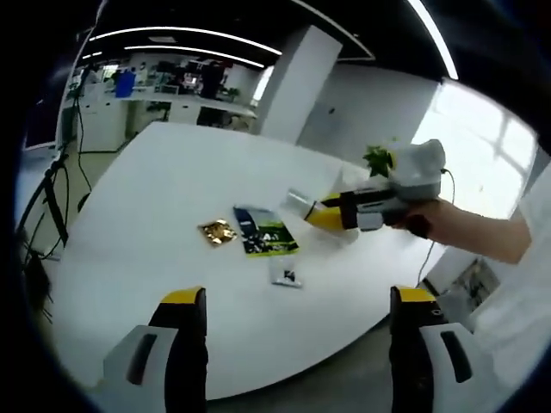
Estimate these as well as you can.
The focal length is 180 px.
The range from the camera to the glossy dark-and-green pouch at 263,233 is 380mm.
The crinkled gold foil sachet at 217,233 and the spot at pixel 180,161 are 338mm apart.
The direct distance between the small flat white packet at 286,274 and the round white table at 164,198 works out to 314mm.
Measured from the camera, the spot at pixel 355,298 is 325mm away.
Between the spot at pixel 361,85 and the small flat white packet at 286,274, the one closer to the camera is the small flat white packet at 286,274.
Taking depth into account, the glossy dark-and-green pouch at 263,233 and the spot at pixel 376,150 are 989mm apart.
